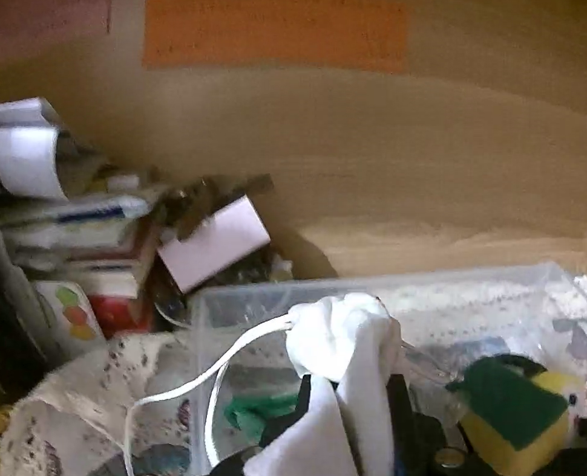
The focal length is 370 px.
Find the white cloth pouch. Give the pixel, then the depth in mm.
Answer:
[339,447], 82 mm

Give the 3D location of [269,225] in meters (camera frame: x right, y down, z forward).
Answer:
(-0.021, -0.011, 0.328)

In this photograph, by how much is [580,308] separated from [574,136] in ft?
0.77

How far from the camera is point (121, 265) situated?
0.21 meters

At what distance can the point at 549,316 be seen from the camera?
238 millimetres

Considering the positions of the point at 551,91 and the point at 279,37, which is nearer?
the point at 279,37

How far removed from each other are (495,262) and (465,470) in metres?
0.38

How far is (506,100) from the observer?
29.8 centimetres

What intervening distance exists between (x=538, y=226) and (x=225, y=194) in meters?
0.35

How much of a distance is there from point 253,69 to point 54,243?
186mm

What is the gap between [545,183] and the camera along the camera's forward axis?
0.34 metres

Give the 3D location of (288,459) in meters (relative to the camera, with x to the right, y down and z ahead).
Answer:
(-0.003, 0.049, 0.072)

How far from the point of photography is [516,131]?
1.032 feet

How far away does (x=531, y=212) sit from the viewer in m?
0.36

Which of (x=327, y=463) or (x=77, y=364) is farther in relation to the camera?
(x=77, y=364)

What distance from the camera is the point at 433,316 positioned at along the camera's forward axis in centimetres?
28.9

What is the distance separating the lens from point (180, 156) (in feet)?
0.95

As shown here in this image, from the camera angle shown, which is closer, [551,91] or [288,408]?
[288,408]

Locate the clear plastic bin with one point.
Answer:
(382, 290)
